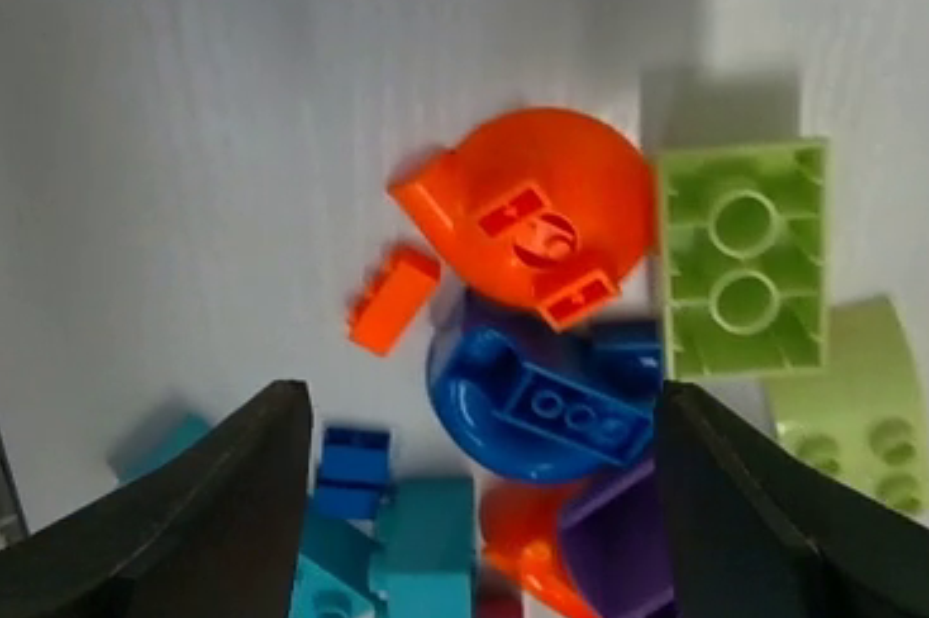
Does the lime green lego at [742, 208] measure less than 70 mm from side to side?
Yes.

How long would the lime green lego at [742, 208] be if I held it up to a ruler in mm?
45 mm.

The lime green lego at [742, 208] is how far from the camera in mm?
191 mm.

